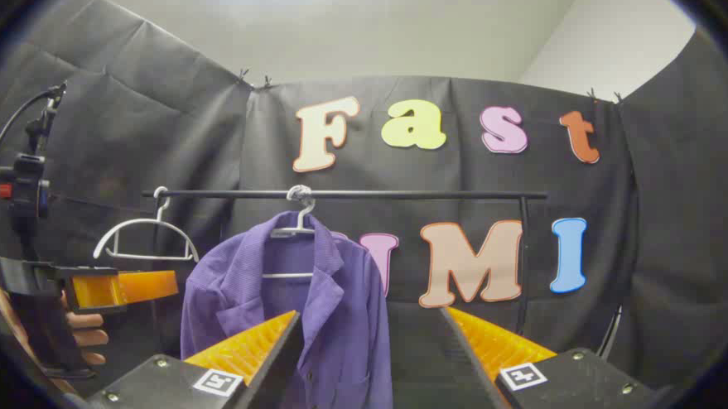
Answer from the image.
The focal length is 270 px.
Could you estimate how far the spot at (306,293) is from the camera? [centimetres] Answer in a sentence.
The camera sees the spot at (306,293) at a depth of 48.2 cm.
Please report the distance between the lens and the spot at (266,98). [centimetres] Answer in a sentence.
Relative to the camera, the spot at (266,98) sits at a depth of 112.1 cm.
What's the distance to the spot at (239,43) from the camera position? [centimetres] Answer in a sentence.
The z-distance from the camera to the spot at (239,43) is 143.9 cm.
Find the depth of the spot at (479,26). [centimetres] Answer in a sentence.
Looking through the camera, the spot at (479,26) is about 131.7 cm away.
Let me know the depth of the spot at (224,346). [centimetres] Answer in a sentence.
The photo places the spot at (224,346) at a depth of 9.3 cm.
